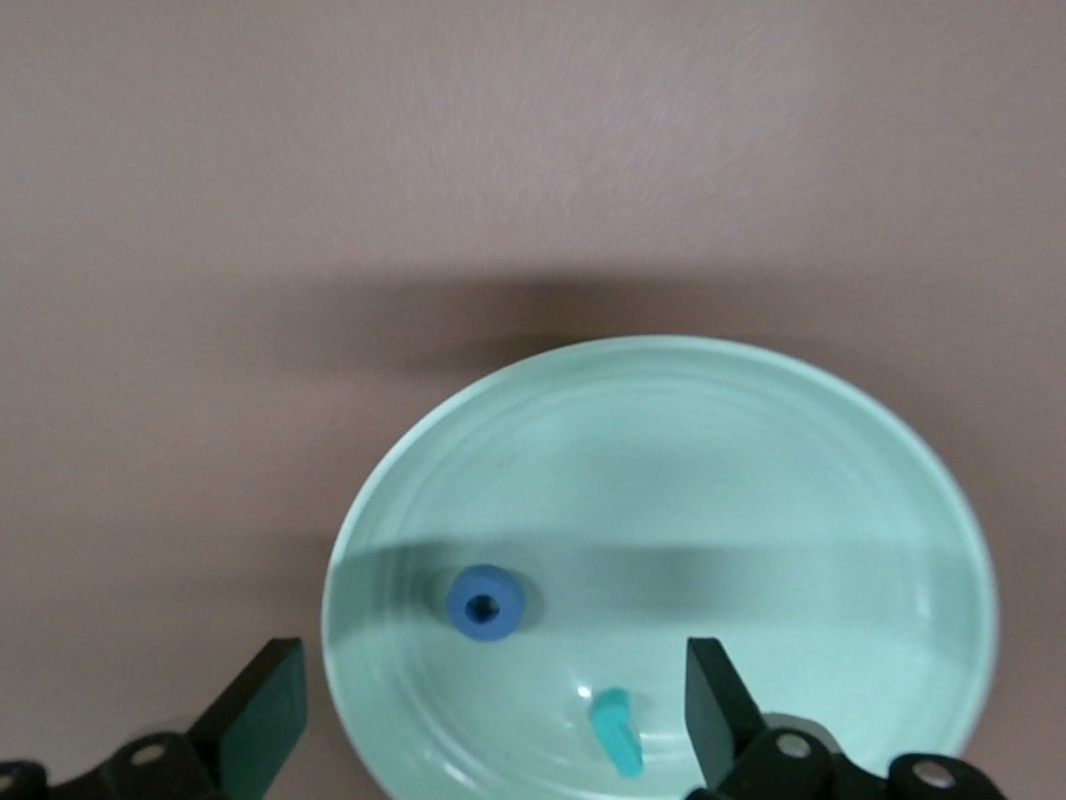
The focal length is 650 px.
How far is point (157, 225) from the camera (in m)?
0.19
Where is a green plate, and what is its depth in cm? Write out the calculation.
Pixel: (672, 490)
Edge pixels: (330, 568), (988, 568)
Apparent size = 988 - 330 = 658 px
True size ≈ 18.4 cm
Depth = focal length × true size / apparent size = 650 × 18.4 / 658 = 18.2 cm
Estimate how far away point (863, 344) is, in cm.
18.7
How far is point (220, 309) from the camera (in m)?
0.19
